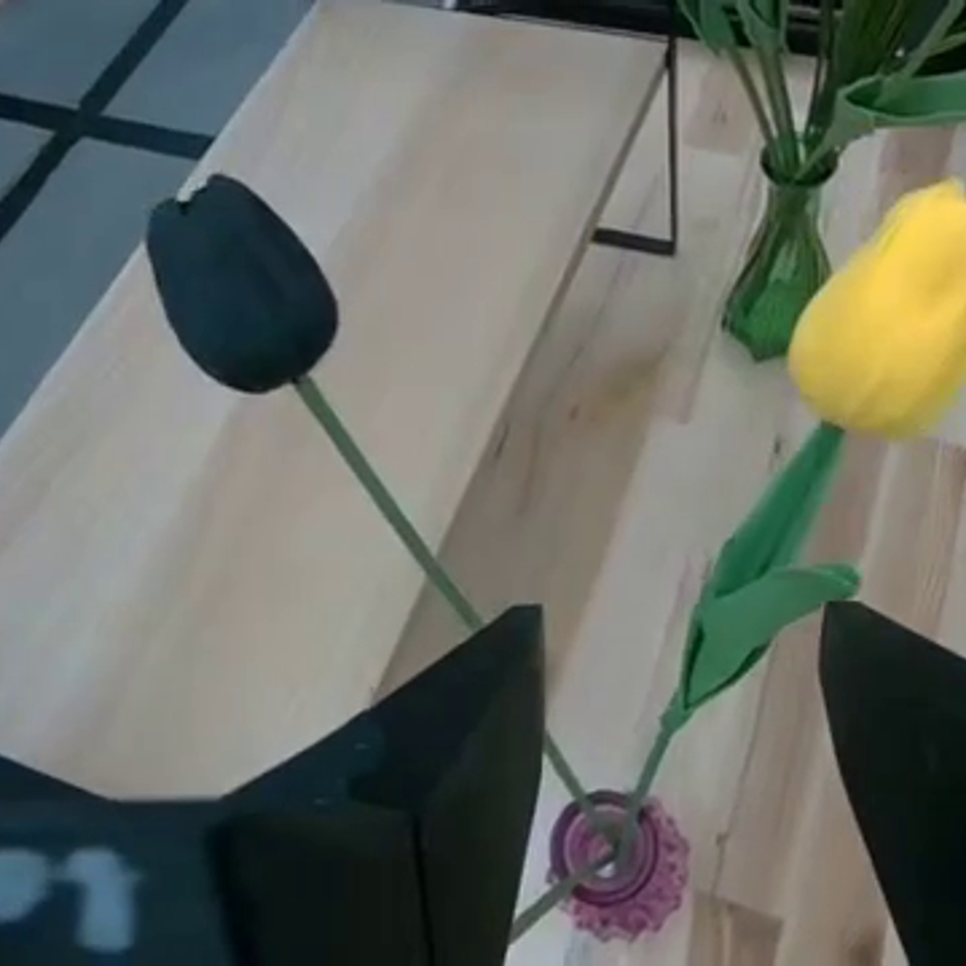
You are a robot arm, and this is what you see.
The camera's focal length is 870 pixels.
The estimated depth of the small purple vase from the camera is 358 millimetres.
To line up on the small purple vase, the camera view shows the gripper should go down.
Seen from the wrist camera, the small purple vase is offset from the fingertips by 7 millimetres to the left.
